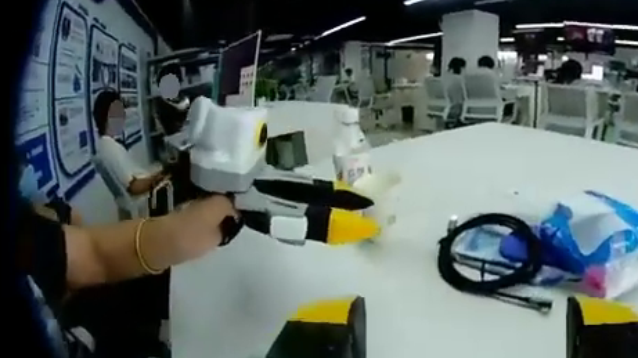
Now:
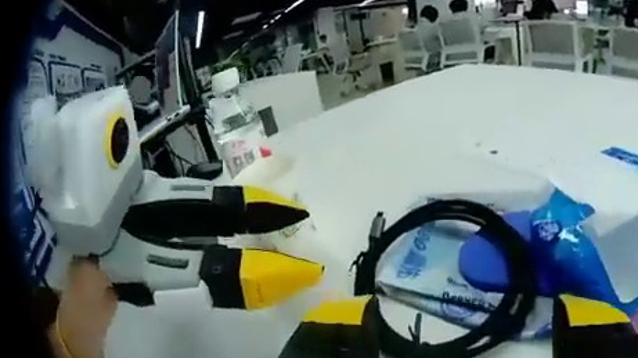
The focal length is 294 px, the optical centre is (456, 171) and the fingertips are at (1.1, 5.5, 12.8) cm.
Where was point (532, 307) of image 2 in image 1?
[539, 269]
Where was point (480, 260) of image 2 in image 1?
[512, 246]
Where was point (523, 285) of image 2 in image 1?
[535, 259]
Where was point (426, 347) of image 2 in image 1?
[482, 282]
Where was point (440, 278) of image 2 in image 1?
[489, 253]
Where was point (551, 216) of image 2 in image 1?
[552, 223]
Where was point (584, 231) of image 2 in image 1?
[568, 228]
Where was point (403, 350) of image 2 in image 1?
[465, 284]
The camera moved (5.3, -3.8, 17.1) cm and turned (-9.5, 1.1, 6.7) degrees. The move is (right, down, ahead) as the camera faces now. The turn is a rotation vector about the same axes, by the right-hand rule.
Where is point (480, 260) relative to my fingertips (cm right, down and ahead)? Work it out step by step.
In image 1: (512, 246)
Lens distortion: small
Corrected for the turn = (512, 246) rotated by (9.5, -1.1, -6.7) degrees = (510, 189)
Disparity in y = 189 - 260 = -71 px
Pixels from centre = 189 - 171 = 18 px
Depth = (focal length · move down - pixels from centre · move ahead) / disparity = (294 · (-3.8) - 18 · 17.1) / (-71) = (-1117.2 - 307.8) / (-71) = -1425 / (-71) = 20.1 cm
Right of the camera ≈ 1.7 cm
Down from the camera ≈ 6.3 cm
Offset = (right, down, depth) - fingertips = (1.7, 6.3, 20.1) - (1.1, 5.5, 12.8) = (0.6, 0.8, 7.3) cm
Is that point where the fingertips would close? no
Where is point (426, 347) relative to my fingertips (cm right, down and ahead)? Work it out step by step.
In image 1: (482, 282)
Lens distortion: too large to triangulate
Depth ≈ 15.1 cm
Right of the camera ≈ -1.8 cm
Down from the camera ≈ 10.4 cm
Offset = (right, down, depth) - fingertips = (-1.8, 10.4, 15.1) - (1.1, 5.5, 12.8) = (-2.9, 4.9, 2.3) cm
Is that point where the fingertips would close? no
